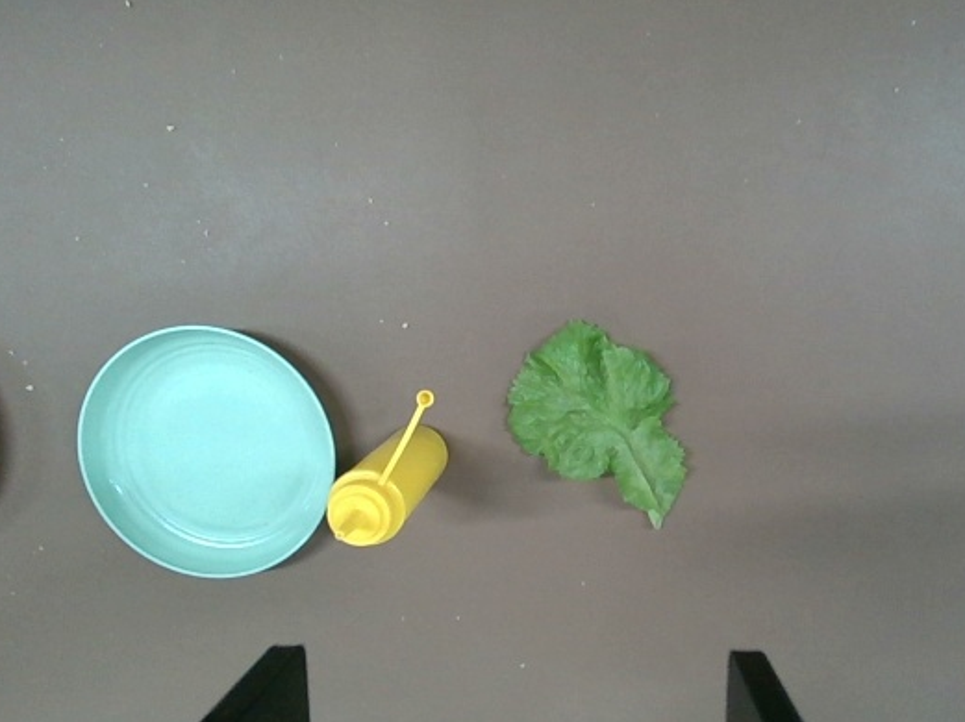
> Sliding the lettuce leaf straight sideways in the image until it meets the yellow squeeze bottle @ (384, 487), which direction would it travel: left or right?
Left.
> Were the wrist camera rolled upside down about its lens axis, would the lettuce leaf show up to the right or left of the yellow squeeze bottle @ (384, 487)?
Left.
